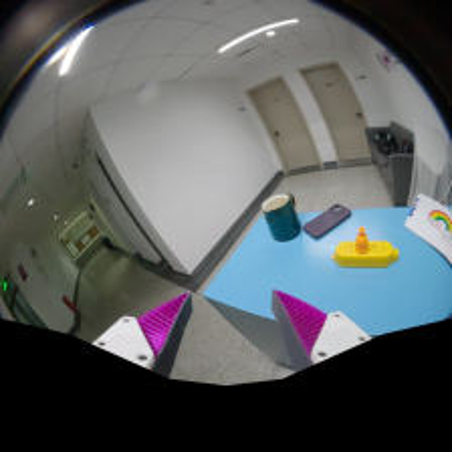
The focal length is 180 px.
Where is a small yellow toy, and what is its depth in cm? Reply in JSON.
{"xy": [364, 247], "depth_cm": 28.8}
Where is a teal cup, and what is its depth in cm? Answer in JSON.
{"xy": [281, 216], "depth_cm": 48.0}
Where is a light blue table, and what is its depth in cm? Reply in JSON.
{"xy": [303, 273], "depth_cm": 38.4}
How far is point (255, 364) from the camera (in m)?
0.890
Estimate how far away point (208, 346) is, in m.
1.168
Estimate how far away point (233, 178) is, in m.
2.660
